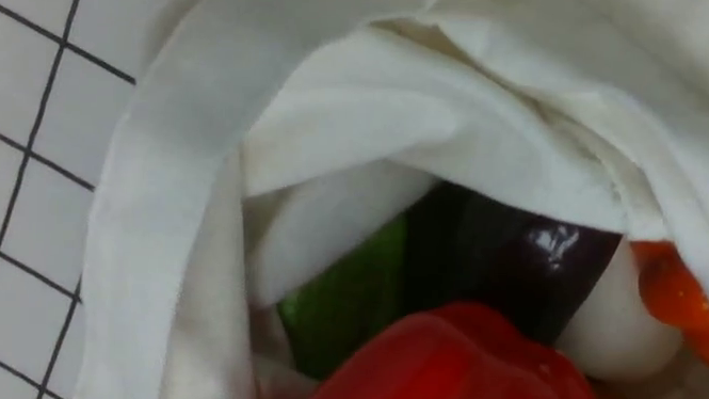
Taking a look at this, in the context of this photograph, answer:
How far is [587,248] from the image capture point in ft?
0.74

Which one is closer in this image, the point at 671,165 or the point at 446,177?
the point at 671,165

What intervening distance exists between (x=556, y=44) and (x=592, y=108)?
1.6 cm

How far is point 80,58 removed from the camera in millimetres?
374

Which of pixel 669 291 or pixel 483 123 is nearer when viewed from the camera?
pixel 483 123

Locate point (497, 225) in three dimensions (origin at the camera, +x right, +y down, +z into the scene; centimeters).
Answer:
(3.5, 0.6, 23.2)

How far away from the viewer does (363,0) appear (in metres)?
0.20

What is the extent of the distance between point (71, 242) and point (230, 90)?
0.767 feet

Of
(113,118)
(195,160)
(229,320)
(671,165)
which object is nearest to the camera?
(195,160)

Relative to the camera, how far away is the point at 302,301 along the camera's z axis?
256mm

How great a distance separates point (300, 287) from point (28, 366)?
206mm

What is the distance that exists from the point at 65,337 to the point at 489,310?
0.24 m

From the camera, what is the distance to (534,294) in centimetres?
23.4

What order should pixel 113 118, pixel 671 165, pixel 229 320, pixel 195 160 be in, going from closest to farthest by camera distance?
pixel 195 160 < pixel 671 165 < pixel 229 320 < pixel 113 118

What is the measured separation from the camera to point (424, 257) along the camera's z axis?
0.26 meters

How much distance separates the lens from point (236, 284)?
0.23m

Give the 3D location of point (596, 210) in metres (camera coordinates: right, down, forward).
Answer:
(0.054, 0.002, 0.214)

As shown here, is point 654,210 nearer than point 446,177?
Yes

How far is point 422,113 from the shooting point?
0.755 ft

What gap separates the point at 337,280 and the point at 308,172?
1.20 inches

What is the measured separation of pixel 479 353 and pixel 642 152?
0.186ft

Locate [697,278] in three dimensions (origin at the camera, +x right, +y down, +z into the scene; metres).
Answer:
(0.080, 0.019, 0.221)

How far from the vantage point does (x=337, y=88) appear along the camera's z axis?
231mm
